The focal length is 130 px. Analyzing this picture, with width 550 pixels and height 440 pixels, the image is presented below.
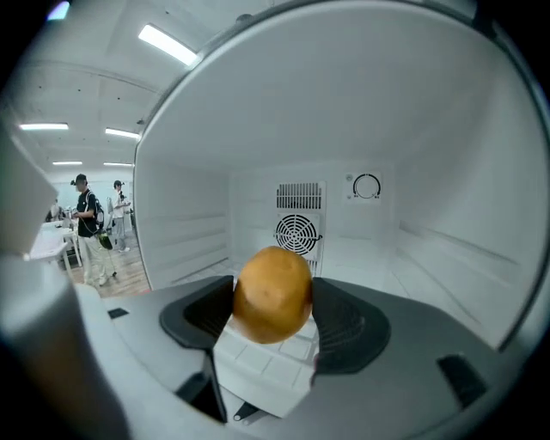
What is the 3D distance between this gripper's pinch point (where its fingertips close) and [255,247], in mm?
198

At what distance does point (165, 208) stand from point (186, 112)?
0.17 m

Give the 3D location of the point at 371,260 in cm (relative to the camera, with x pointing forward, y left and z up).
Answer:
(18.9, -17.0, -7.7)

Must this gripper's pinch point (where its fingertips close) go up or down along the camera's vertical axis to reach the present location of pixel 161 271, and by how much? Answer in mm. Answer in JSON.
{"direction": "down", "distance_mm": 42}

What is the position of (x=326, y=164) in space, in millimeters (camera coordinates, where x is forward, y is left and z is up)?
(212, -94, 92)

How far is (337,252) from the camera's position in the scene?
0.22 metres

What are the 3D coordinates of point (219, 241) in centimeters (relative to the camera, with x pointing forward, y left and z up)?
(29.7, 13.1, -6.1)

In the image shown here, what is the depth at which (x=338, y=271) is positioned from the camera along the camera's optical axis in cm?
21.9

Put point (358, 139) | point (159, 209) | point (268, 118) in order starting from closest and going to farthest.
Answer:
point (268, 118), point (358, 139), point (159, 209)

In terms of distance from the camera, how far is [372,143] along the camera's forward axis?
0.13 meters

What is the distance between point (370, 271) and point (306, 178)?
207mm

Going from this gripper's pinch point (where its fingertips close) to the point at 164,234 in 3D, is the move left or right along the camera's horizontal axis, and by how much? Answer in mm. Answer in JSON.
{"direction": "left", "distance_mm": 180}

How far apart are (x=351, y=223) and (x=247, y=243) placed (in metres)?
0.23

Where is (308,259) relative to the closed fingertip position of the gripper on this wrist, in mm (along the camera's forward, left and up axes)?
(133, -74, -29)

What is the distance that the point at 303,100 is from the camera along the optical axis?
3.12 inches

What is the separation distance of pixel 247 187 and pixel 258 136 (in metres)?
0.16

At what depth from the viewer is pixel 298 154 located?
0.658ft

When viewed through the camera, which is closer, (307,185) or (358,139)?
(358,139)

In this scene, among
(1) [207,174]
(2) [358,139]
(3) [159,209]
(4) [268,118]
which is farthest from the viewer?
(1) [207,174]

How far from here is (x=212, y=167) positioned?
0.25 meters

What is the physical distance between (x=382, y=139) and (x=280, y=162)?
17.2 cm

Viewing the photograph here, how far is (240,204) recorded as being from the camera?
30.6 cm

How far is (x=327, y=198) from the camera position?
21.9cm

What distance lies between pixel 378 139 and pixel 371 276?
0.714ft

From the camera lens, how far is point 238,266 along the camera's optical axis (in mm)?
291

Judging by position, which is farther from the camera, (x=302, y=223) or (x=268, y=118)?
(x=302, y=223)
